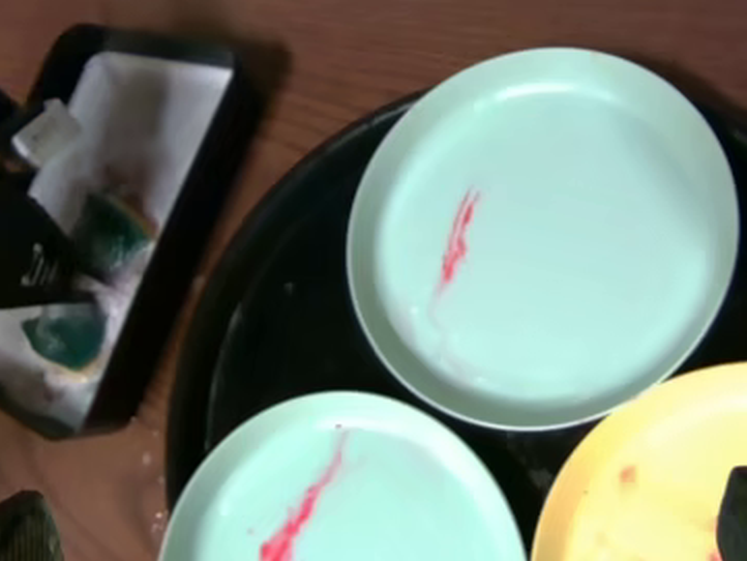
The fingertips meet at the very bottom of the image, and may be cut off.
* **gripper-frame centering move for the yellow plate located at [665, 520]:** 12.3 centimeters right, 13.2 centimeters down
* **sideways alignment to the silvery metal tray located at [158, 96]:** 15.4 centimeters left
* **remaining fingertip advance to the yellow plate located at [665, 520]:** 14.2 centimeters
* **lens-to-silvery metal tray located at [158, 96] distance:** 48.0 centimeters
